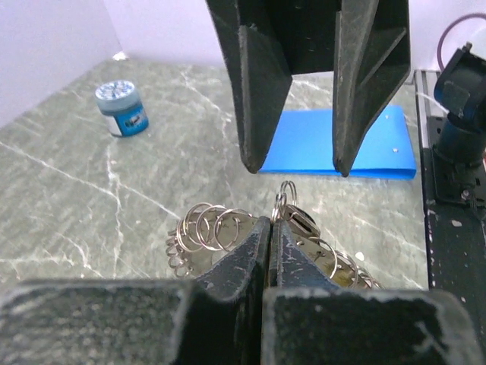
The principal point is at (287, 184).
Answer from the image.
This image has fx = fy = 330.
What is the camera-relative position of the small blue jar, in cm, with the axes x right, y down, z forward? (-26.0, -12.3, 50.3)
